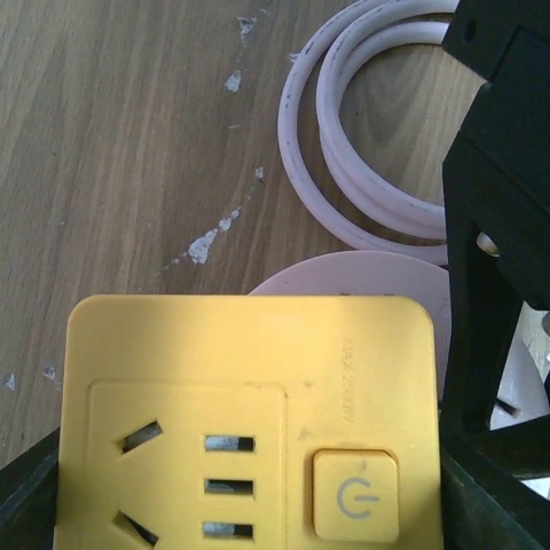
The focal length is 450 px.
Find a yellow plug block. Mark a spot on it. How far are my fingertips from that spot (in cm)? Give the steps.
Where the fingertips would meet: at (248, 441), depth ≈ 9.5 cm
Yellow plug block: at (237, 423), depth ≈ 6.9 cm
Ahead = object depth − fingertip depth = 6.9 − 9.5 = -2.6 cm
Right of the fingertips ≈ -0.2 cm
Down from the fingertips ≈ -1.2 cm
Distance = √(ahead² + right² + down²) = √((-2.6)² + (-0.2)² + (-1.2)²) = 2.9 cm
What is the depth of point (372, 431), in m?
0.068
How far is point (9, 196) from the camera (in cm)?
17.1
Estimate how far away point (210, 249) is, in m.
0.164
